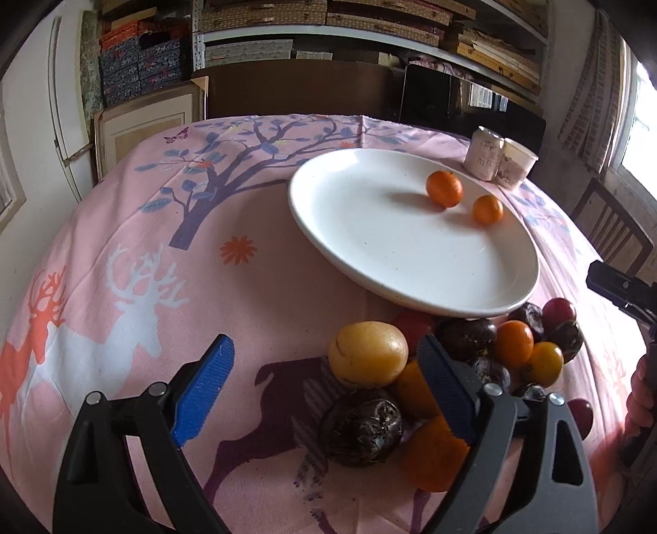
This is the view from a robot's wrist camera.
Where in the image do you see the white plate, and how far from the camera (in metres)?

[370, 254], 0.201 m

Check whether the yellow fruit at [368, 355] lies at a greater depth than point [296, 179].

nope

